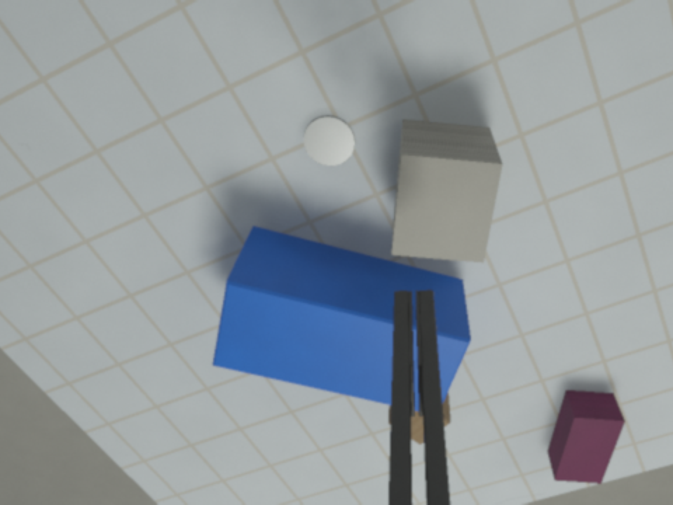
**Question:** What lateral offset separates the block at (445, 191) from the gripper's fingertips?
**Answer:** right by 1.1cm

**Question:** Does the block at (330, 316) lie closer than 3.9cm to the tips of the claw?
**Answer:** no

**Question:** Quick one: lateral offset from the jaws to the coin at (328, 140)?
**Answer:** left by 3.3cm

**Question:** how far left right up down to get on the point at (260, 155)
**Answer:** left by 6.1cm and up by 2.1cm

